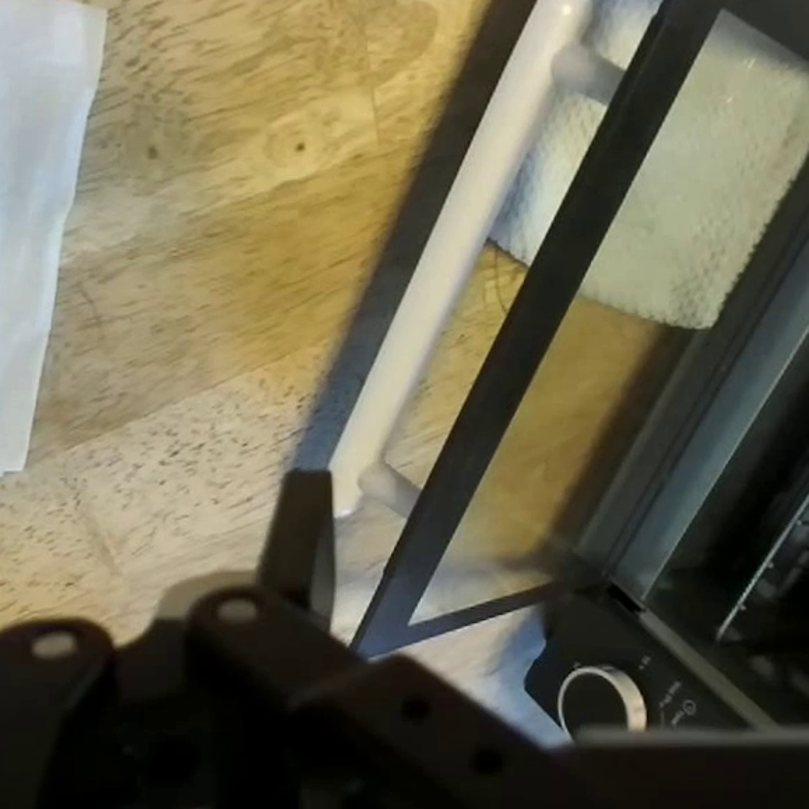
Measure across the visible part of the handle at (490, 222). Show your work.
Actual size ≈ 18.5 cm
Opposite edges: (354, 510), (589, 15)
Apparent size = √((589 - 354)² + (510 - 15)²) = 548 px
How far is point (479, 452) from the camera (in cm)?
34.9
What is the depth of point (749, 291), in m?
0.436
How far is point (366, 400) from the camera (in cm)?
35.1
